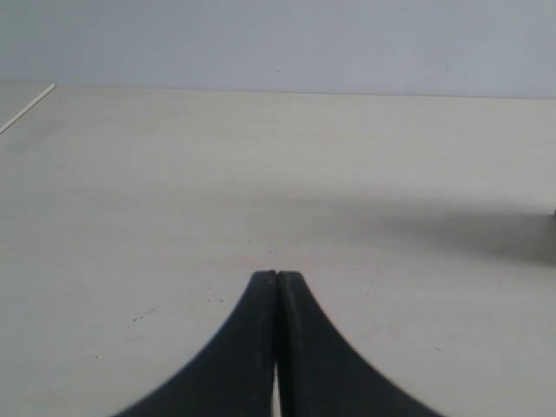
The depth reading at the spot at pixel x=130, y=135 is 55.2 cm.
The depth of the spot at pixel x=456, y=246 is 39.0 cm.
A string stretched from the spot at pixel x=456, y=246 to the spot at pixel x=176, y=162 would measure 31.1 cm.
